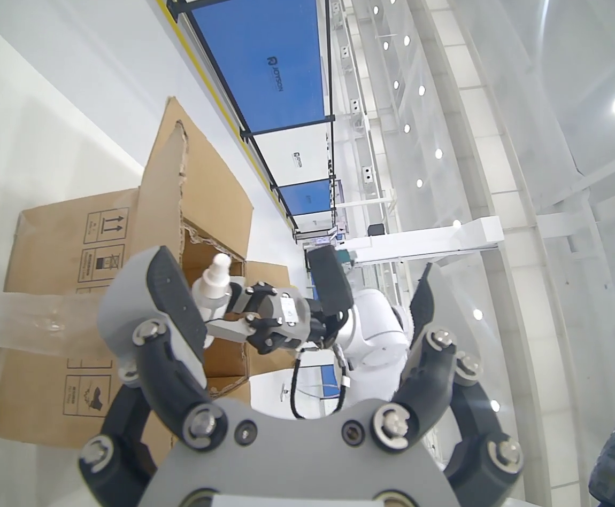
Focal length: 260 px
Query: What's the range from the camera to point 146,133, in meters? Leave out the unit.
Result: 1.391
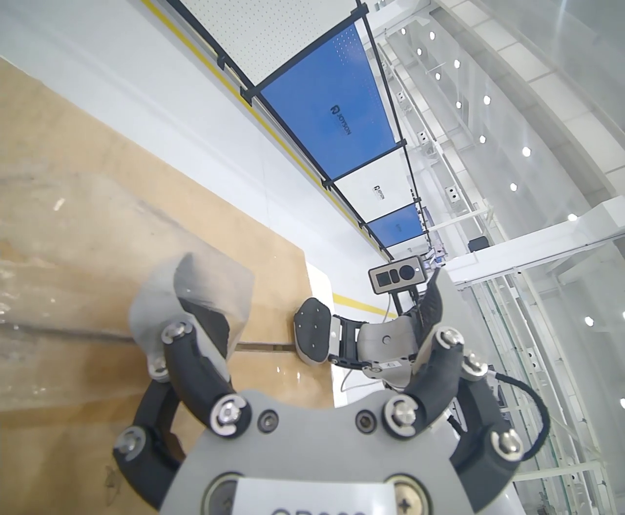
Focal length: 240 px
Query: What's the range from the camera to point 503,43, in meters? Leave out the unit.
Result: 3.899
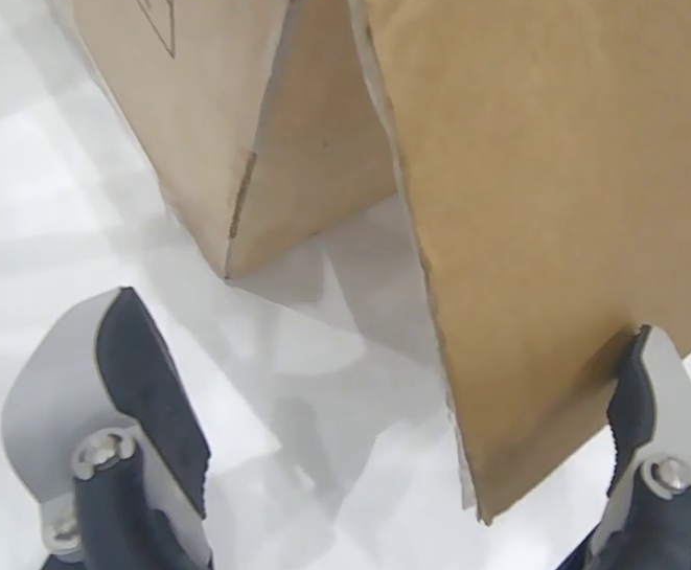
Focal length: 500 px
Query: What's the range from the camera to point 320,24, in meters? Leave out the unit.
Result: 0.079
